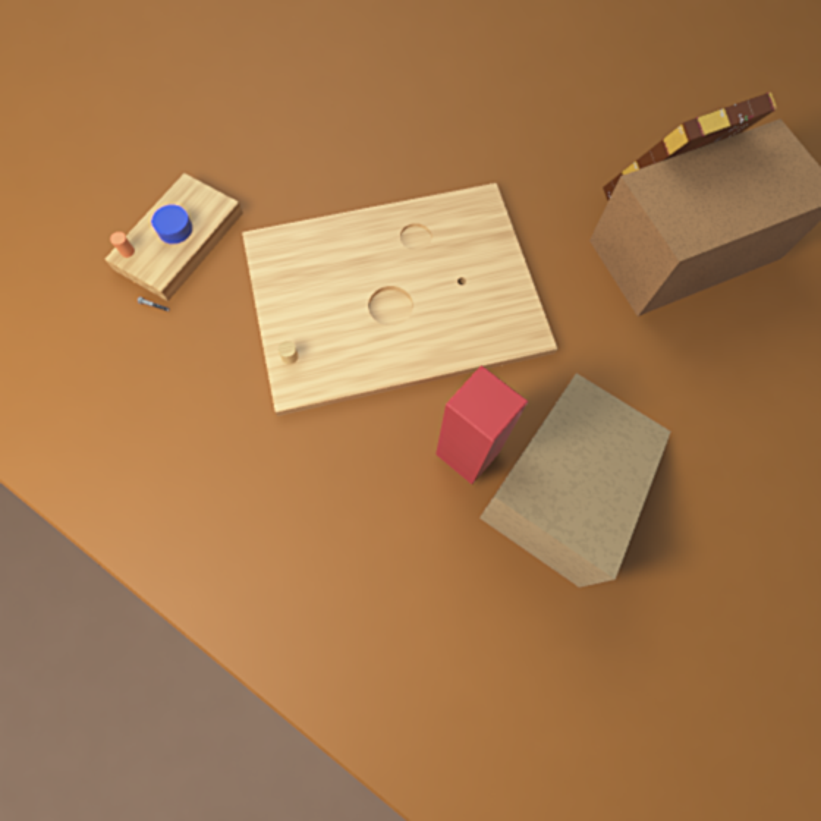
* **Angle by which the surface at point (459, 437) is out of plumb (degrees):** 0
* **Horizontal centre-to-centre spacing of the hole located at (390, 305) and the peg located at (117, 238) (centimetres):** 19.8
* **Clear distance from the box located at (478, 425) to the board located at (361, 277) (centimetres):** 3.6
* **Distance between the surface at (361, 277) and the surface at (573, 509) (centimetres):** 22.6
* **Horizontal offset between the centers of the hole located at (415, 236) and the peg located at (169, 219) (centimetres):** 18.0
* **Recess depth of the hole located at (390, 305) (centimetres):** 0.6
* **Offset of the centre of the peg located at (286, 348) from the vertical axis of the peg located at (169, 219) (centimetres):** 13.7
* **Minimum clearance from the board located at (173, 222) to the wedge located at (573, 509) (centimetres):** 27.5
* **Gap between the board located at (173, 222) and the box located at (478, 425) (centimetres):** 22.9
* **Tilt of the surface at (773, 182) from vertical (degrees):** 90
